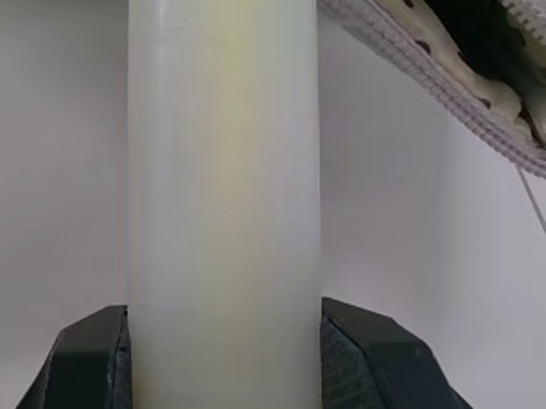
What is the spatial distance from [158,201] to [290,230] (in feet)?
0.053

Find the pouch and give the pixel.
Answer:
(466, 43)

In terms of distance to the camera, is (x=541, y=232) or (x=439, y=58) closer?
(x=439, y=58)

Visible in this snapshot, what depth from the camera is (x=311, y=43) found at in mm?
94

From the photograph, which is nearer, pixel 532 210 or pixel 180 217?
pixel 180 217

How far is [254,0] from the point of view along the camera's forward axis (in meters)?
0.093

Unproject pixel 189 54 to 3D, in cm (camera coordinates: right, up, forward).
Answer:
(-1.1, 1.9, 9.0)

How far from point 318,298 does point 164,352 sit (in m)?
0.020

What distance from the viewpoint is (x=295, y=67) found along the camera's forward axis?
0.302 feet

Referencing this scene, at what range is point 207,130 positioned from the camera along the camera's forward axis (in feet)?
0.290

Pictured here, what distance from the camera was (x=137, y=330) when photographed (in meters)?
0.083

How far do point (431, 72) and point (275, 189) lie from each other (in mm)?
51

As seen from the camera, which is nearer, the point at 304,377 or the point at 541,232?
the point at 304,377

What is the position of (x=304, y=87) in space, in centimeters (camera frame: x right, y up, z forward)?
(0.4, 1.5, 9.2)

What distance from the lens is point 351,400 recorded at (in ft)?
0.249

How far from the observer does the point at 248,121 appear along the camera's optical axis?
89 mm

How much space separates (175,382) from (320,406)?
1.8 centimetres

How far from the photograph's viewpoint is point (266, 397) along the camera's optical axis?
0.084m

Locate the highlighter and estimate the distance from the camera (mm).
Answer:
(227, 203), 87 mm
